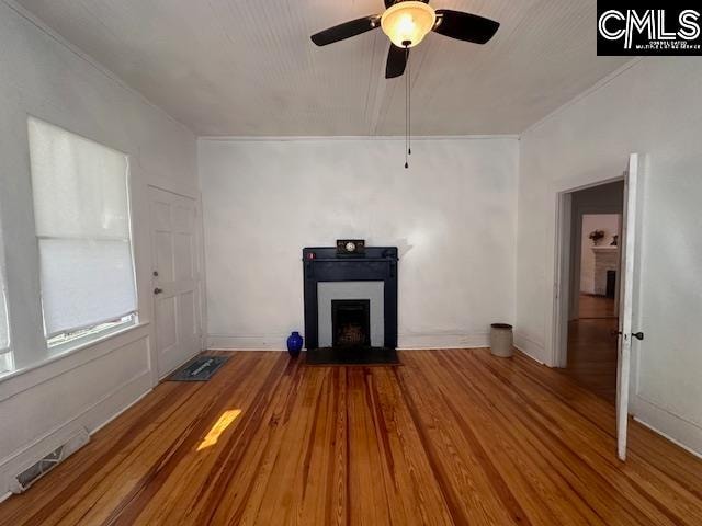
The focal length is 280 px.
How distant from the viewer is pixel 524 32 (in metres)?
1.83

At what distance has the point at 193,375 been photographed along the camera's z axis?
2.95 m

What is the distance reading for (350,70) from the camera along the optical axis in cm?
224

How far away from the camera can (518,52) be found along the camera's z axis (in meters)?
2.03

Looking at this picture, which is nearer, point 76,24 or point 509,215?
point 76,24

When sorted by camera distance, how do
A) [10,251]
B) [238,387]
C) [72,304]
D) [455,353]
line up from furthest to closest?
[455,353] → [238,387] → [72,304] → [10,251]

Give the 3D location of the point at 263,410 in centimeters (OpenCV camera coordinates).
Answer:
(-74, 124, 233)

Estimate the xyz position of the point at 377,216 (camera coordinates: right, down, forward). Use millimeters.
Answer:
(357, -619, 3670)

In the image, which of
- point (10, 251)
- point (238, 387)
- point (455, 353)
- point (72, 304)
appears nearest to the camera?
point (10, 251)

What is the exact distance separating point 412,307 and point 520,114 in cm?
254

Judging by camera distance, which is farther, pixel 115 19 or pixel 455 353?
pixel 455 353

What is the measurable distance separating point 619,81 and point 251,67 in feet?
9.69

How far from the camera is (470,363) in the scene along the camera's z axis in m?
3.21

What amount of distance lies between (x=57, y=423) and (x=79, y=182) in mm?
1650

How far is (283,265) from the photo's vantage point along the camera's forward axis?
367cm

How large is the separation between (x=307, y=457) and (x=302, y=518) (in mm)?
403

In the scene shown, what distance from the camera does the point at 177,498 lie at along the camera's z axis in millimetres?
1518

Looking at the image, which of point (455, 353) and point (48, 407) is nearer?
point (48, 407)

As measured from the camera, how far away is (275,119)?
308cm

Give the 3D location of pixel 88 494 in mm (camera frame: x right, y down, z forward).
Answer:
(-1472, 1300, 1549)

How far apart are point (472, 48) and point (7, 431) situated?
3741mm

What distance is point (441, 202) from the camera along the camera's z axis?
12.0 ft

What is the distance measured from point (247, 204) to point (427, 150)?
8.06 feet
